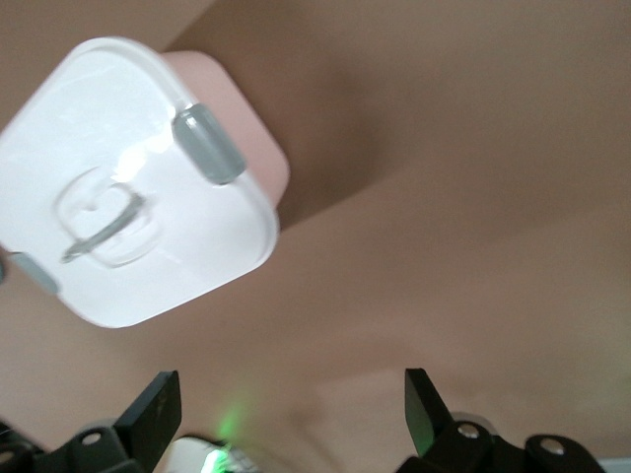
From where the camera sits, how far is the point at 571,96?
36.6 centimetres

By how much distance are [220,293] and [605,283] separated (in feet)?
1.78

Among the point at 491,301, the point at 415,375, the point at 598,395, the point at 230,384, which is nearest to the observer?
the point at 415,375

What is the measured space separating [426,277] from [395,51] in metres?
0.29

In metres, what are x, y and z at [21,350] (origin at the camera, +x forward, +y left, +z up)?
(0.899, 0.706, -0.267)

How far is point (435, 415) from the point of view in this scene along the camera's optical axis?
0.375ft

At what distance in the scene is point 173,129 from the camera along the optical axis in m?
0.31

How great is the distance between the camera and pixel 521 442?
2.152 ft

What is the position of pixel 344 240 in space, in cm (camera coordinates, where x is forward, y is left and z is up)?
(52.0, -3.6, -0.4)

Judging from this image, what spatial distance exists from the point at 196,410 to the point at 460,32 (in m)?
0.87

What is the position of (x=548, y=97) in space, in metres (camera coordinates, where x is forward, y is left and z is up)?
(0.371, -0.227, 0.139)

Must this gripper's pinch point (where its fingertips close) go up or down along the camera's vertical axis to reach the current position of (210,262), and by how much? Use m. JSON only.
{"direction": "up", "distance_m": 0.035}

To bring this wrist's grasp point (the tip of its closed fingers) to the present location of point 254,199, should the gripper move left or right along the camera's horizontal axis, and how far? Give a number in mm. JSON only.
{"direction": "left", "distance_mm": 44}

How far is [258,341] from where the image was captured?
2.202ft

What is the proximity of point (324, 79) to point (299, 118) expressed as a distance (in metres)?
0.05

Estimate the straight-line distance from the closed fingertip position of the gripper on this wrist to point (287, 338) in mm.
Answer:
501

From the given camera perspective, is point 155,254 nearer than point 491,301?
Yes

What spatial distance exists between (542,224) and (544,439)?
40.5cm

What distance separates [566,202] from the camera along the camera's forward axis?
0.42 meters

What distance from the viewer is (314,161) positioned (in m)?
0.47

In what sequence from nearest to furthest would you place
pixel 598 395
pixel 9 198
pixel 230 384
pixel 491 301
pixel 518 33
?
1. pixel 518 33
2. pixel 9 198
3. pixel 491 301
4. pixel 598 395
5. pixel 230 384

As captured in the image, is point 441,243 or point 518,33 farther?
point 441,243

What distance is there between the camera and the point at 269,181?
391 mm

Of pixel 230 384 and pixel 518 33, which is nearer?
pixel 518 33

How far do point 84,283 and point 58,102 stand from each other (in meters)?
0.21

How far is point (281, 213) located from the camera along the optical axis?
0.52 metres

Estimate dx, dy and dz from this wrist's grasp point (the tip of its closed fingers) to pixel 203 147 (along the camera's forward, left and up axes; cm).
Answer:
(15.0, 8.3, 13.5)
